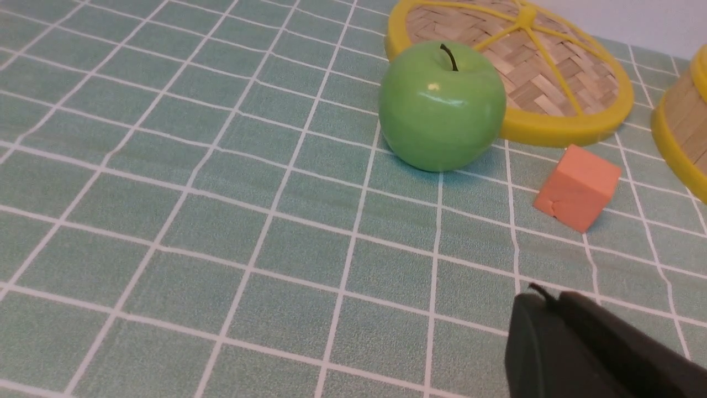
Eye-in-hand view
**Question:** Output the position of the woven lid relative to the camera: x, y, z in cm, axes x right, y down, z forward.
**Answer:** (15.8, -10.7, 40.3)

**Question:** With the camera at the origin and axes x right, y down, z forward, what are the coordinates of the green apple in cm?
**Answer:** (4.9, -5.6, 28.5)

